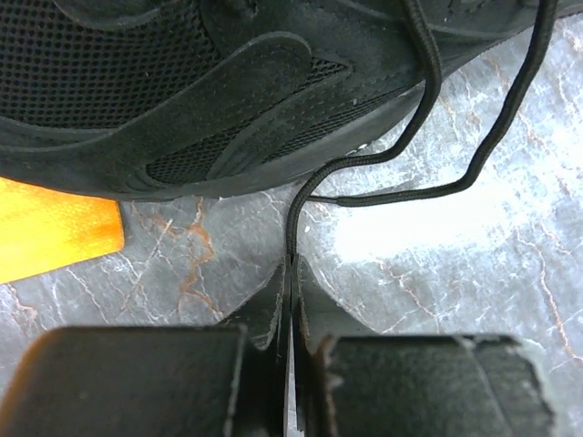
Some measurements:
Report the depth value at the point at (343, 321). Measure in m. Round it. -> Estimated at 0.08 m.
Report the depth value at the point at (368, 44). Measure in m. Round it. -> Estimated at 0.08 m.
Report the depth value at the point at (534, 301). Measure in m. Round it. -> Estimated at 0.16 m.
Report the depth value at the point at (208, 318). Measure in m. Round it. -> Estimated at 0.16 m.
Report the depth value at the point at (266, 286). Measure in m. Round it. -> Estimated at 0.11 m.
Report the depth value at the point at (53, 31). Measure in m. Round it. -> Estimated at 0.07 m.
